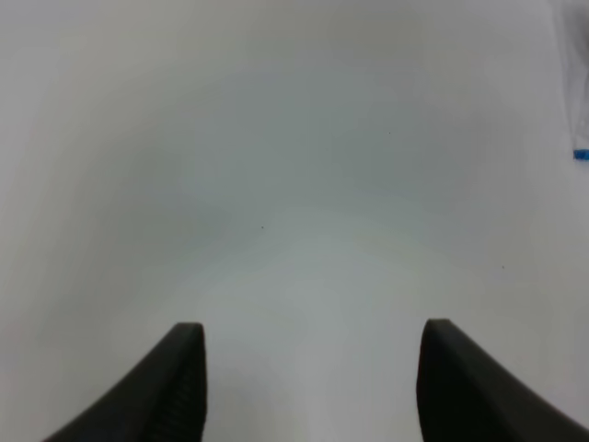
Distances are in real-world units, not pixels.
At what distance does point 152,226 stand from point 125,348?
0.327 ft

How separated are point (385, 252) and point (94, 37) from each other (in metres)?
0.358

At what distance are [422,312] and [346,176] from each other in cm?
13.4

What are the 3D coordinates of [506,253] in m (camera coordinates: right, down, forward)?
(0.162, 0.023, 0.441)

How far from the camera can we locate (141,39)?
1.817 ft

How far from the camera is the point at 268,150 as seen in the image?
0.487 meters

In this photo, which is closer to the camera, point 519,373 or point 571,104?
point 519,373

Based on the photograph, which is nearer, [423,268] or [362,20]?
[423,268]

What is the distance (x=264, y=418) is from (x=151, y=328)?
0.336 ft

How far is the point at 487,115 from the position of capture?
1.700 ft

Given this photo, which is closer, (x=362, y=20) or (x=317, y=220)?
(x=317, y=220)

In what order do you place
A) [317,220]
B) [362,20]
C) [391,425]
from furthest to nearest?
[362,20]
[317,220]
[391,425]

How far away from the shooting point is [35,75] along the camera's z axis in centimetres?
52.3

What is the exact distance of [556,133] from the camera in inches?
20.10

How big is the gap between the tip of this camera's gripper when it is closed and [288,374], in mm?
266

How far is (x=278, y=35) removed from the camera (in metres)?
0.564

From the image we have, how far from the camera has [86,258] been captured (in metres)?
0.423

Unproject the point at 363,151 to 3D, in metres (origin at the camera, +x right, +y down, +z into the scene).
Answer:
(0.057, -0.064, 0.491)

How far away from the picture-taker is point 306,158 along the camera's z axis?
484 mm

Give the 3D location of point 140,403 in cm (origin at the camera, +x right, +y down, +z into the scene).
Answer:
(-2.5, 2.8, 8.9)

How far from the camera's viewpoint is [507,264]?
0.436 meters

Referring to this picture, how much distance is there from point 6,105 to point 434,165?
1.254 ft

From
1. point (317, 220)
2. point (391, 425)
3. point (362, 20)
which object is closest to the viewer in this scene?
point (391, 425)

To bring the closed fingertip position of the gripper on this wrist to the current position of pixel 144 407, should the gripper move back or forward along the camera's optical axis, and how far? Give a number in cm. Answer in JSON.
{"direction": "back", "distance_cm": 3.4}

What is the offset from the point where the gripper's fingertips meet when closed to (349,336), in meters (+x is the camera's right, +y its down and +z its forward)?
(0.032, 0.049, 0.273)

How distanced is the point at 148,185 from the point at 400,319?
0.753 ft

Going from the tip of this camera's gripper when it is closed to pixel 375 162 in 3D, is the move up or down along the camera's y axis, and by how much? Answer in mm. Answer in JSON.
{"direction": "up", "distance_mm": 84}
